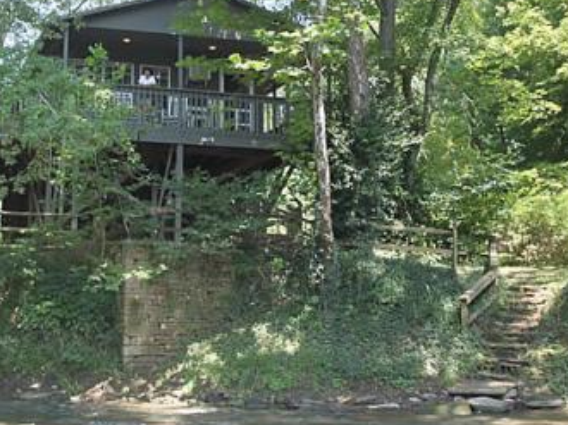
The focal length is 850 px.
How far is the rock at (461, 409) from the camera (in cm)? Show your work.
Endpoints: (449, 410), (472, 410)
Actual size ≈ 34.4 cm
Size in the image = 472 − 449 = 23 px
Depth = focal length × actual size / size in the image = 850 × 34.4 / 23 = 1271.3 cm
